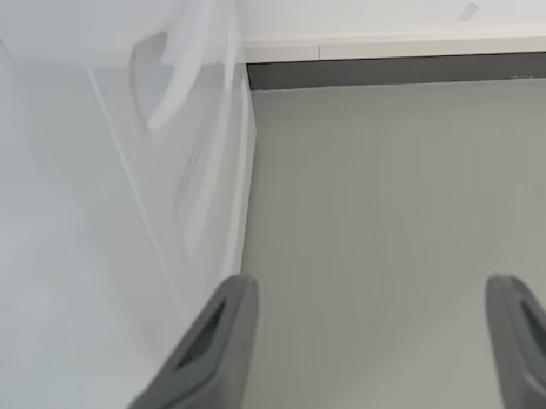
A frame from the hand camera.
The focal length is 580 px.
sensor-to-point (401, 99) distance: 33.6 in
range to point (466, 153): 29.5 in
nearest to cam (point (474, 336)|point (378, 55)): point (474, 336)
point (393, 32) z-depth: 32.8 in
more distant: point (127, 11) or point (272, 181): point (272, 181)
